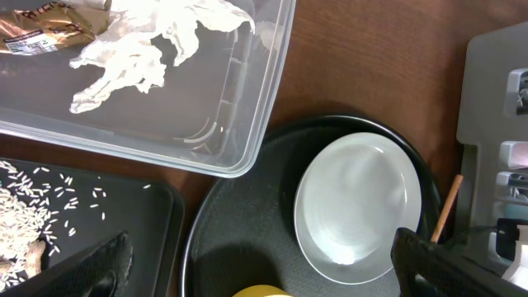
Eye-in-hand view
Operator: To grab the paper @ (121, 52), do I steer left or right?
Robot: left
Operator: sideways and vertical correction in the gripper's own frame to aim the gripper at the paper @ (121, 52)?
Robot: Move the gripper 122 mm to the left and 46 mm up.
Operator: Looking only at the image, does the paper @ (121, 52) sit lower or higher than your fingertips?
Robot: In the image, the paper @ (121, 52) appears higher than the fingertips.
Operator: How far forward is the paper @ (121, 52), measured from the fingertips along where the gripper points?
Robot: The paper @ (121, 52) is 170 mm ahead.
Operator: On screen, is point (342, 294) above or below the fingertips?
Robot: Point (342, 294) appears below the fingertips in the photo.
